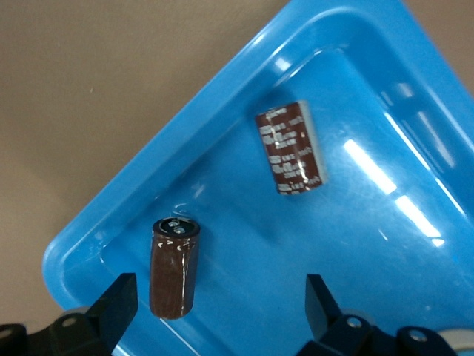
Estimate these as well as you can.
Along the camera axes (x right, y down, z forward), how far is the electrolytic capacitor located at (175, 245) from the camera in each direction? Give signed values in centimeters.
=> -3.8, 3.8, 17.0
